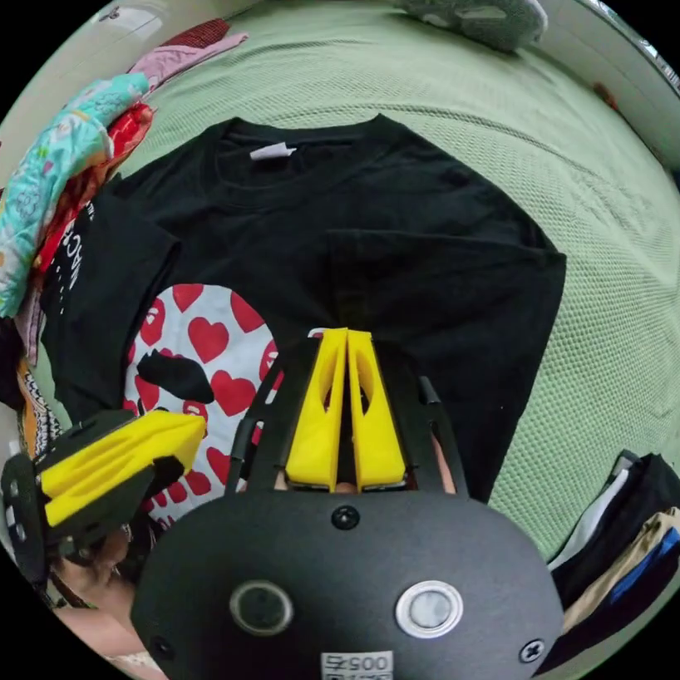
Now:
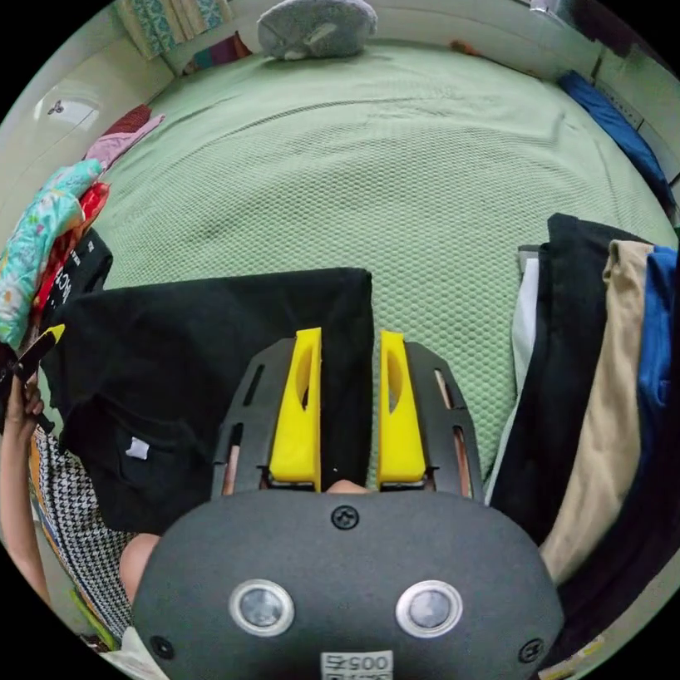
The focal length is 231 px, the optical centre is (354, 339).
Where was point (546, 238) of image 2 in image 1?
[639, 435]
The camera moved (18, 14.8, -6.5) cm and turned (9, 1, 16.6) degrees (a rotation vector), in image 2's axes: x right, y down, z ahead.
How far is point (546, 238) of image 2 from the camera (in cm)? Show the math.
Match in image 1: (639, 435)
Lens distortion: too large to triangulate
Depth ≈ 19.4 cm
